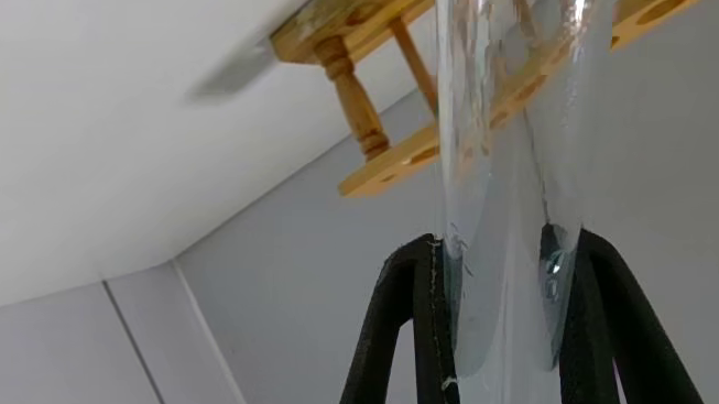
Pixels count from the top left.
which is nearer, the point at (278, 61) or the point at (317, 373)
It's the point at (278, 61).
which is nearer, the point at (685, 190) or the point at (184, 385)
It's the point at (685, 190).
which is nearer, the point at (9, 335) or the point at (645, 100)
It's the point at (645, 100).
Estimate the distance from the camera to the point at (246, 341).
Around 71.4 centimetres.
Please estimate how far the point at (645, 100) lies from the point at (317, 373).
Just about 37.9 centimetres.
